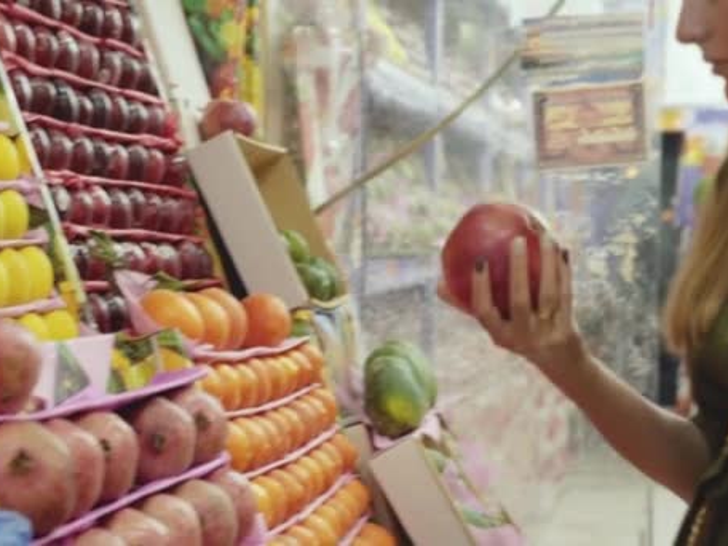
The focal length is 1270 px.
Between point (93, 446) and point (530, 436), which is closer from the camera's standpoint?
point (93, 446)

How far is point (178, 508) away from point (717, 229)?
2.70 ft

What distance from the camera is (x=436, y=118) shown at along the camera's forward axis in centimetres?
484

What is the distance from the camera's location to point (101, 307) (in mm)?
2454

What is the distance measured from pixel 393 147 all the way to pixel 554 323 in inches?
112

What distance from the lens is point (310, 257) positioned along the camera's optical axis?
3.39 m

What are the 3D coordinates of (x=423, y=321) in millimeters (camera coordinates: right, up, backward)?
(225, -183, -4770)

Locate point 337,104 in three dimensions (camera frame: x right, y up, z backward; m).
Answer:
(-0.09, 0.55, -4.11)

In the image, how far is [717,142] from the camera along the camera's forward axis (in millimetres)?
9913

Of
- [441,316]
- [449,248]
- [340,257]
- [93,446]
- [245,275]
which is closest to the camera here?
[93,446]

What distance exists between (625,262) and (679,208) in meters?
3.36

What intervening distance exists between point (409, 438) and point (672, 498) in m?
4.72

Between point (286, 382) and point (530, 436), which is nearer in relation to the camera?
point (286, 382)

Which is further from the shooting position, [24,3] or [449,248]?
[24,3]

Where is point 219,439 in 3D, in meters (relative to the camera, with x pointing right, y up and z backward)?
(-0.21, -0.25, -1.87)

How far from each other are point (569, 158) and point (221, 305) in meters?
2.44

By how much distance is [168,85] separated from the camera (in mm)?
3227

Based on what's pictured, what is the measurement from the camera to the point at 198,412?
181cm

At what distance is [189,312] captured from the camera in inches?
92.1

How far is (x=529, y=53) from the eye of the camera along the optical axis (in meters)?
4.73

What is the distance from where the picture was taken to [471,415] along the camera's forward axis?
490cm

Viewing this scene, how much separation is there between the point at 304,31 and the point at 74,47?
146cm

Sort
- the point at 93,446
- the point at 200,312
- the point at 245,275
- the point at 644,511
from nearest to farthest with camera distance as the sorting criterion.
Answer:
1. the point at 93,446
2. the point at 200,312
3. the point at 245,275
4. the point at 644,511
